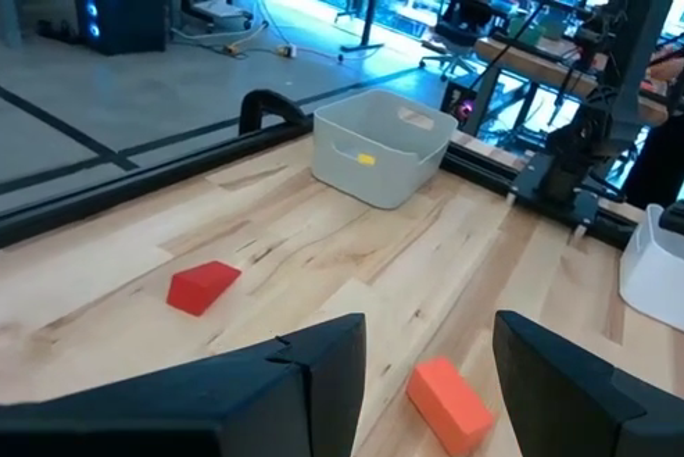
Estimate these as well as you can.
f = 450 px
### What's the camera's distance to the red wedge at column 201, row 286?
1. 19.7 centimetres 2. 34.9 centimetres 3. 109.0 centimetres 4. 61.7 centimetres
2

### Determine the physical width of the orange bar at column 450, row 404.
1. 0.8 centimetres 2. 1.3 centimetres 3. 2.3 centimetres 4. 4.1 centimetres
4

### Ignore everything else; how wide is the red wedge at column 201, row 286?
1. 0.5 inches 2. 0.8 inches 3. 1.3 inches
3

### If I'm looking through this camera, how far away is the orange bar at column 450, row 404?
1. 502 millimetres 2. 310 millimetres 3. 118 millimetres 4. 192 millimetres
2

